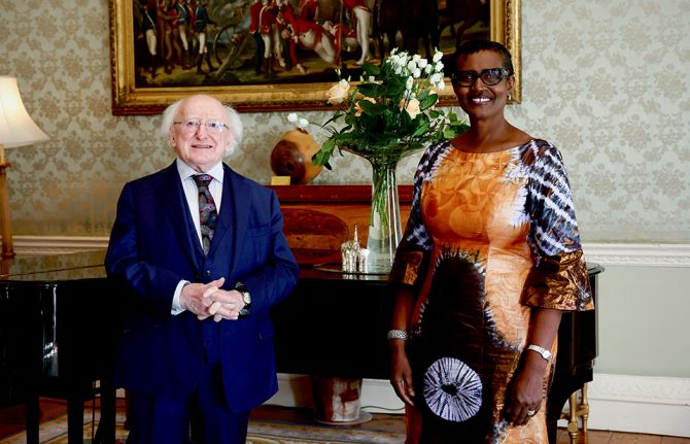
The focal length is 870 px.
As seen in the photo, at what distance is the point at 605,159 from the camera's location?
4316 mm

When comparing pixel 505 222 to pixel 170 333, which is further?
pixel 170 333

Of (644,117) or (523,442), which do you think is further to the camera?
(644,117)

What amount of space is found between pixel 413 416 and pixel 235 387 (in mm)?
612

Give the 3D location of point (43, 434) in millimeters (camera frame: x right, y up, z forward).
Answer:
(-1526, -1075, 4402)

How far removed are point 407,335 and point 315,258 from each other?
1834 millimetres

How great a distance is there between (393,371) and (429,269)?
0.28m

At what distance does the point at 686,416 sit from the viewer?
4219mm

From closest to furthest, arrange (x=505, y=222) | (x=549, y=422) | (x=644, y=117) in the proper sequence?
1. (x=505, y=222)
2. (x=549, y=422)
3. (x=644, y=117)

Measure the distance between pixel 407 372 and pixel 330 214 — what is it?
80.4 inches

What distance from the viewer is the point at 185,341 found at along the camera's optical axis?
2.54 m

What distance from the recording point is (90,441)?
428 cm

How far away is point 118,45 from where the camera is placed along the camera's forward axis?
16.8ft

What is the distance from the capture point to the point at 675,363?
4273 mm

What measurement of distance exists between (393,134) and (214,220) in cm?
92

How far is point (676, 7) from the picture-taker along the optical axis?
13.7 feet

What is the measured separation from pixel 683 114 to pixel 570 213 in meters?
2.51

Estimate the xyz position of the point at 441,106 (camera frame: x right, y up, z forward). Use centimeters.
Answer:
(50, 60, 453)

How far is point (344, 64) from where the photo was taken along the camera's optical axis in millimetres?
4664

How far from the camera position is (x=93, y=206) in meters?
5.29

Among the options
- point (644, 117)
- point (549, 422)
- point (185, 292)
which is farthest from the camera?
point (644, 117)

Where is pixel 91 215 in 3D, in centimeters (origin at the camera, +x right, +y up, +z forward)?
(-154, 4, 529)

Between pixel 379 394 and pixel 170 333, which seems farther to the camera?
pixel 379 394
